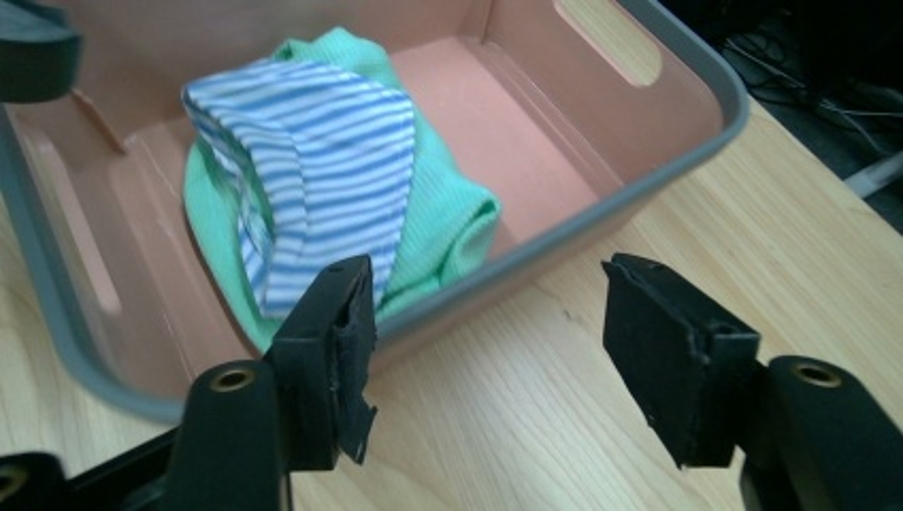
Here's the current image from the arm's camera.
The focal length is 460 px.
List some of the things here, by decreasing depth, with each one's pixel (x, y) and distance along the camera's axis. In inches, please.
- blue striped cloth: [318, 158]; 8.9 in
- green cloth: [450, 224]; 8.2 in

